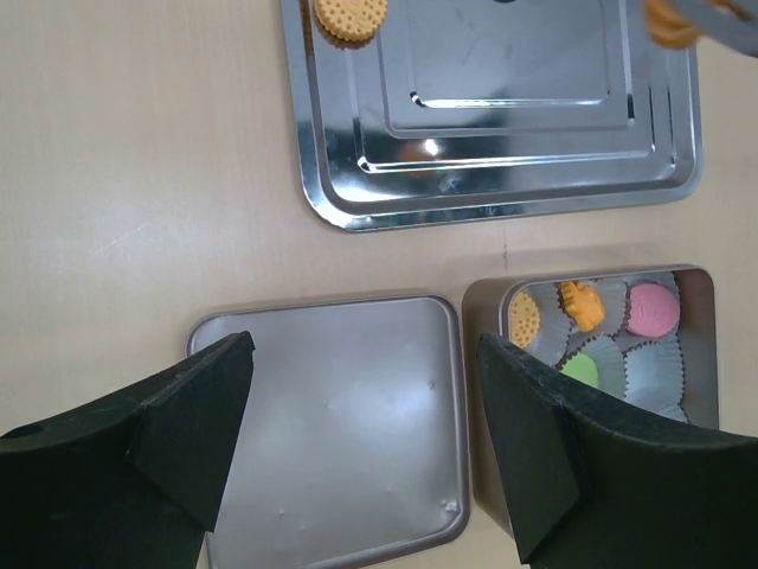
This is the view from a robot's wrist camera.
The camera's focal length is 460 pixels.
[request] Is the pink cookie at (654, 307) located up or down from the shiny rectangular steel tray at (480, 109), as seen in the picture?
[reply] down
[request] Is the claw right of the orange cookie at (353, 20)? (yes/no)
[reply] yes
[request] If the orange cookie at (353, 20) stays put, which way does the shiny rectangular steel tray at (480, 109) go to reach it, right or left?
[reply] left
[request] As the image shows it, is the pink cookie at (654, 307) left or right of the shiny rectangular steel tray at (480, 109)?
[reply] right
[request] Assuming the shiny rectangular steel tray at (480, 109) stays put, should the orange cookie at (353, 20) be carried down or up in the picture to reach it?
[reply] down
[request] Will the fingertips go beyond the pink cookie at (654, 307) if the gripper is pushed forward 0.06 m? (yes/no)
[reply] no
